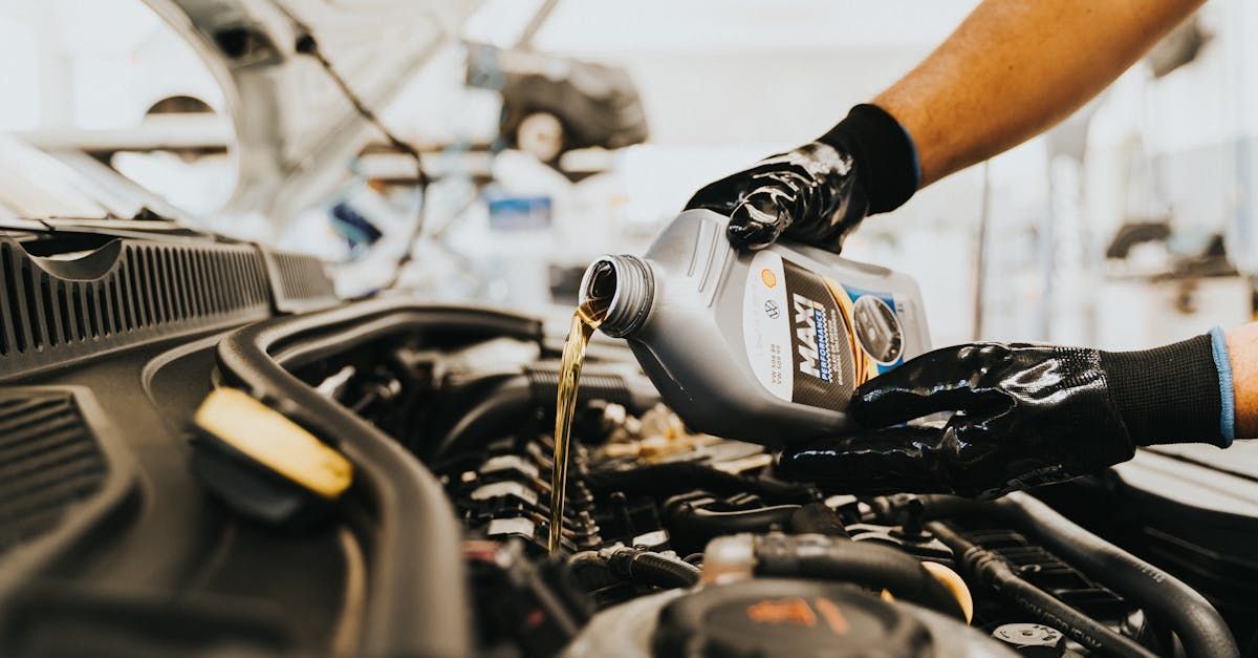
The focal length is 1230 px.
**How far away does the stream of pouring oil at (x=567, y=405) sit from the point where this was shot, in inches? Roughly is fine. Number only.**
28

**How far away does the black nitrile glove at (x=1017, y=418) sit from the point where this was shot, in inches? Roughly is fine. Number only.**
27

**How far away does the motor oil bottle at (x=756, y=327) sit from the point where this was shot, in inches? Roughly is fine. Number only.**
28

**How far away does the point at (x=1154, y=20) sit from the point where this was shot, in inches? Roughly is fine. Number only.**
33

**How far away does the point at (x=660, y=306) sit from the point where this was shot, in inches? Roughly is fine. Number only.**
27

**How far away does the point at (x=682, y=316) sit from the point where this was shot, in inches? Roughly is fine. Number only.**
27

